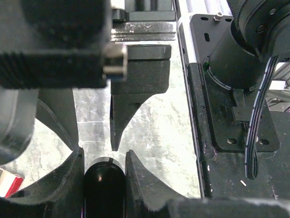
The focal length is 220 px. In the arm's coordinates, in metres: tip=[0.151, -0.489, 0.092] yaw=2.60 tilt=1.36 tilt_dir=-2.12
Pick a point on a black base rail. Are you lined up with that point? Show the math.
Black base rail: at (259, 169)
Where the gripper would land if lowered vertically: (107, 178)
Error right in the image ≈ 0.155 m
Error up in the image ≈ 0.012 m
Image right, in the arm's axes = (cos(yaw), sin(yaw)) = (cos(2.60), sin(2.60)) = (-0.857, 0.516)
Image up, in the arm's axes = (-sin(yaw), cos(yaw)) = (-0.516, -0.857)
Move = error right * image right + error up * image up = 0.155 * (-0.857, 0.516) + 0.012 * (-0.516, -0.857) = (-0.139, 0.070) m
Target = tip + move = (0.151, -0.489) + (-0.139, 0.070) = (0.012, -0.419) m
Length of the move = sqrt((-0.139)^2 + 0.070^2) = 0.156 m
Lined up (within 0.02 m)? 0.156 >= 0.02, so no
